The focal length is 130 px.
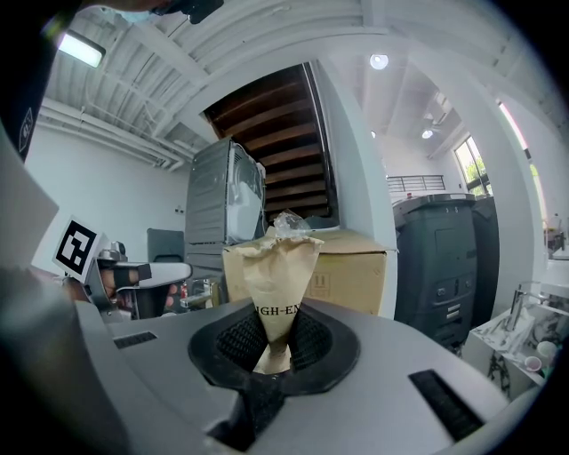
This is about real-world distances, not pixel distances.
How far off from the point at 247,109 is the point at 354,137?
1353 millimetres

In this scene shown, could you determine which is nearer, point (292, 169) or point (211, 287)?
point (211, 287)

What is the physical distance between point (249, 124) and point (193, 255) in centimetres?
152.5

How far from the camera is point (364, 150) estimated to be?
529 mm

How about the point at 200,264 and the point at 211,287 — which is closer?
the point at 211,287

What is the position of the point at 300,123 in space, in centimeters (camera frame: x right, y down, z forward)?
(19.1, -122.5, 136.1)

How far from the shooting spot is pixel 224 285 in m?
0.50

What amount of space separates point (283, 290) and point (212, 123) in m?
1.98

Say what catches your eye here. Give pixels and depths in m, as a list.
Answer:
- tan printed paper sleeve (284, 284): 0.072 m

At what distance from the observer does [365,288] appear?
28.7 centimetres

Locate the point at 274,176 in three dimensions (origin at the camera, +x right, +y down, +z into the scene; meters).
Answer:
(-0.141, -0.745, 1.897)

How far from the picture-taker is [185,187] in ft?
7.18

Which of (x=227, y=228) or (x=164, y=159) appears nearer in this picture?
(x=227, y=228)

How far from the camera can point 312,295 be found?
0.33 metres

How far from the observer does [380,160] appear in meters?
0.50

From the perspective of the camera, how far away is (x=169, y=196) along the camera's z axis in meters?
1.91

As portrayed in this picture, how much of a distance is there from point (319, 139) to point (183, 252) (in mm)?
2562

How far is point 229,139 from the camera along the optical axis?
34.63 inches
